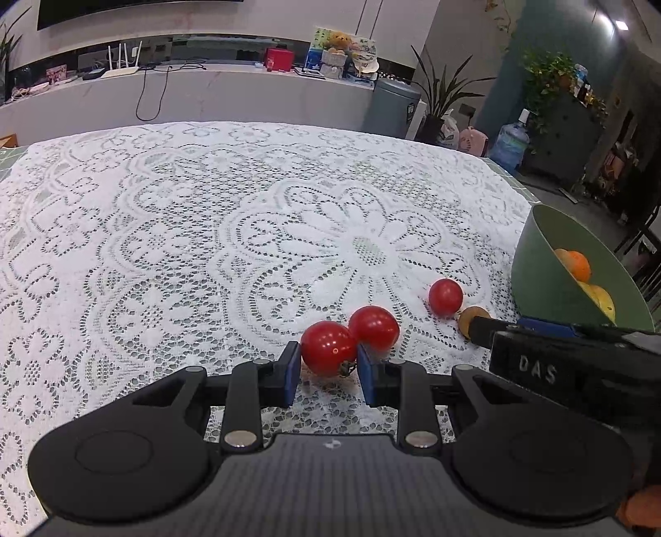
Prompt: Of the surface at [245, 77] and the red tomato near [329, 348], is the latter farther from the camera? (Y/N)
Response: N

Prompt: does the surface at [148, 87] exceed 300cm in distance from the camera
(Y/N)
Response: N

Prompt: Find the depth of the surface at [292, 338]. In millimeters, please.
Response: The depth is 190mm.

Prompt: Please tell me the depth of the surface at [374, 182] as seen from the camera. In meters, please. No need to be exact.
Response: I'd estimate 0.37m.

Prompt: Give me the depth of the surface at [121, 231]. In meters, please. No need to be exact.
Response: Its depth is about 0.22m.

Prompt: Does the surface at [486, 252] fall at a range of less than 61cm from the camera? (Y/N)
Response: Y

